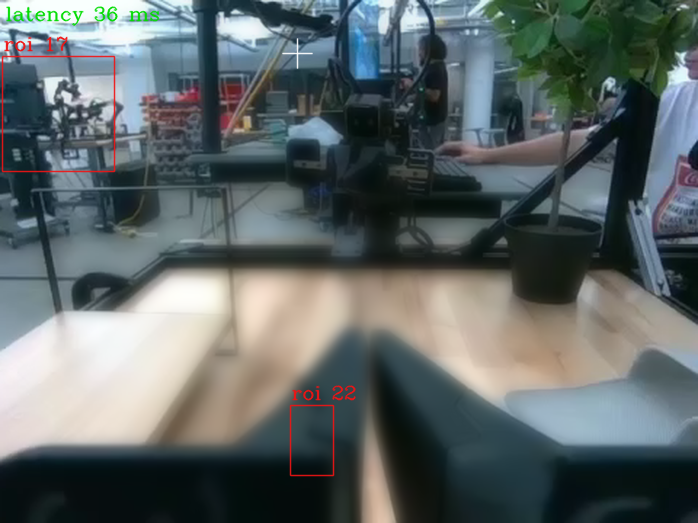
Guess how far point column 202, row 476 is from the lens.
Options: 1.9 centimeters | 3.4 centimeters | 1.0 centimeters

3.4 centimeters

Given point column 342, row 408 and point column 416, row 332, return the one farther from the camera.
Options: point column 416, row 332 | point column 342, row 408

point column 416, row 332

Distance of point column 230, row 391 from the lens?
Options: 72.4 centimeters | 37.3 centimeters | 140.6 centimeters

37.3 centimeters

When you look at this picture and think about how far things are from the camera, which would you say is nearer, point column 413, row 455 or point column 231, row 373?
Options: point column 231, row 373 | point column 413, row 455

point column 413, row 455

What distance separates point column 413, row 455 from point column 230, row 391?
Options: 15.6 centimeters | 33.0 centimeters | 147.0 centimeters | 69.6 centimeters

33.0 centimeters

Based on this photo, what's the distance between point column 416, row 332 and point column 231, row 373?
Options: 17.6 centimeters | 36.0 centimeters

17.6 centimeters

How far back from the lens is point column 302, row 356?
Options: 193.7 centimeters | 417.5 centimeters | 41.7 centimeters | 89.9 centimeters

41.7 centimeters

